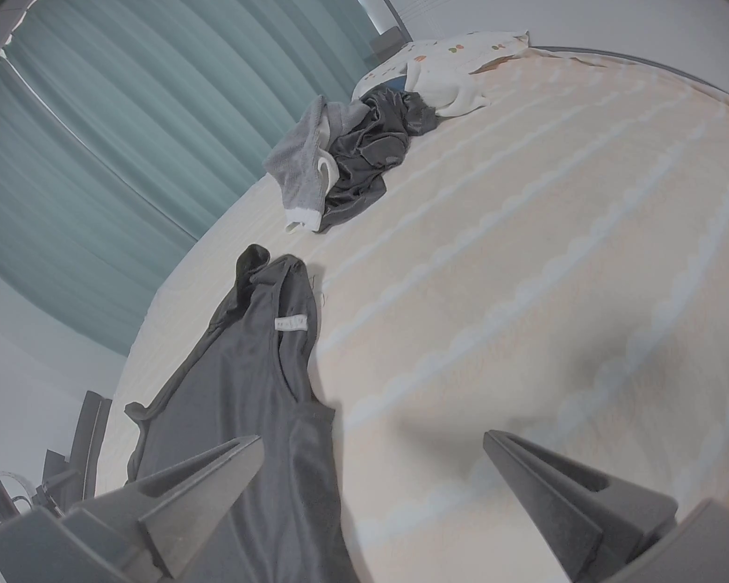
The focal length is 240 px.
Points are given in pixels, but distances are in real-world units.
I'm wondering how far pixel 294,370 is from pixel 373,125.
~37 cm
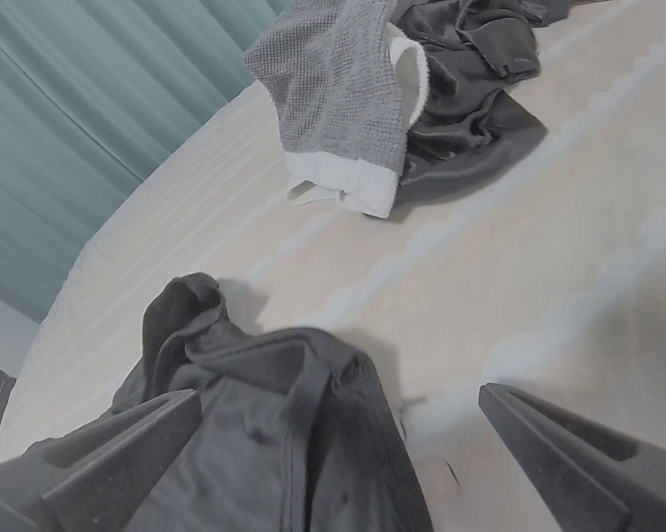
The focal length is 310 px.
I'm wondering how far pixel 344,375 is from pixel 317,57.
~23 cm
